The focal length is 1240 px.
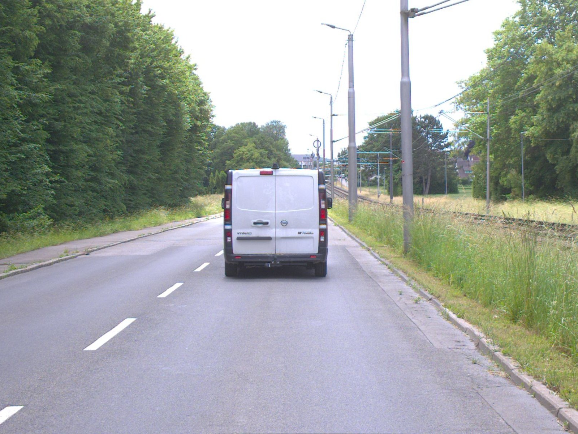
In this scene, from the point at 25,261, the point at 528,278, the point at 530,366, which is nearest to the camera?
the point at 530,366

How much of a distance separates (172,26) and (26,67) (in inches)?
1283

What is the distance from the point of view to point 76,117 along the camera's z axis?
50.3m

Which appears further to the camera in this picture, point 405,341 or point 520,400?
point 405,341

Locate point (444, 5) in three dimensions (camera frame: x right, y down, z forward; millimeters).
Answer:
(3255, -4382, 25866)

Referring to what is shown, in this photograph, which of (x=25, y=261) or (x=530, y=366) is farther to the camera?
(x=25, y=261)

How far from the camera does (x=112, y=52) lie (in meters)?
59.9

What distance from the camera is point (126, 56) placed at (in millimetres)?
58898

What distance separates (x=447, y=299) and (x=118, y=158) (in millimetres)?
46846

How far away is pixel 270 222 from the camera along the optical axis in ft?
68.6

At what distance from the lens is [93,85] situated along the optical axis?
52.6 metres

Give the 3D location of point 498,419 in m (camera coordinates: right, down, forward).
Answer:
(1.43, 1.37, 8.41)

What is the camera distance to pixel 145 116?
6656 centimetres

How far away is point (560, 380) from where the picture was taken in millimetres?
9318

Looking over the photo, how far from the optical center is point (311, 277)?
2217 centimetres

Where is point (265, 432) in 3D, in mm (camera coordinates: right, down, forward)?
(-151, 1368, 7935)

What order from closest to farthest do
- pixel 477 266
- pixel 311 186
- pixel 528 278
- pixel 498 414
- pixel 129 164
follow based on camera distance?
pixel 498 414 < pixel 528 278 < pixel 477 266 < pixel 311 186 < pixel 129 164

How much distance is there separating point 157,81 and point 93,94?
1908 centimetres

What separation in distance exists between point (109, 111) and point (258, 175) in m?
39.0

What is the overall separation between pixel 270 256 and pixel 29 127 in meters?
20.4

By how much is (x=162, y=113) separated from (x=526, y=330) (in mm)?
62858

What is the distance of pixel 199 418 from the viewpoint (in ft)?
27.3

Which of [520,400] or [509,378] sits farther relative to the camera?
[509,378]
